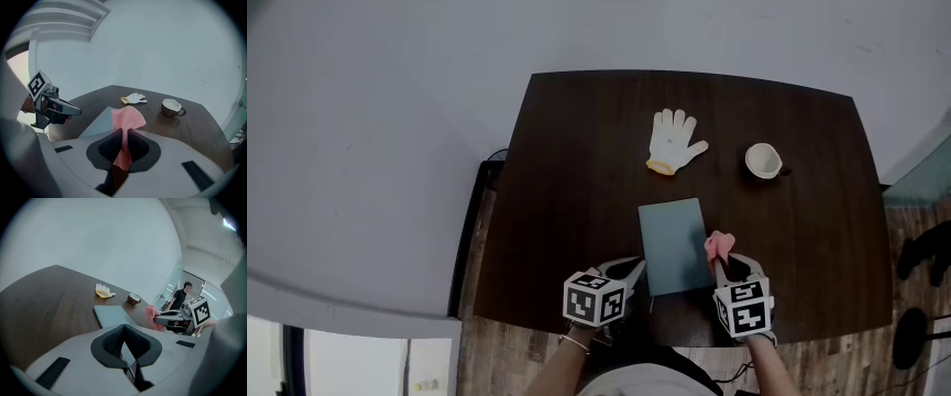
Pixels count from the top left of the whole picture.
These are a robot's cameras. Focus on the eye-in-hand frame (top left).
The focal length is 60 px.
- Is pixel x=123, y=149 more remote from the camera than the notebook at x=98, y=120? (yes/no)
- no
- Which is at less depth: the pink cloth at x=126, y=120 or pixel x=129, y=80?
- the pink cloth at x=126, y=120
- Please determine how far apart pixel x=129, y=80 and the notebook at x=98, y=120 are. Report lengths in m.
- 0.604 m
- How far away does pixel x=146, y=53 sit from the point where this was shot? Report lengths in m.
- 0.496 m
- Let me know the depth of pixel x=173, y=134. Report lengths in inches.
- 6.9 in
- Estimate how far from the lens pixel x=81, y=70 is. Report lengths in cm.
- 86.4 cm
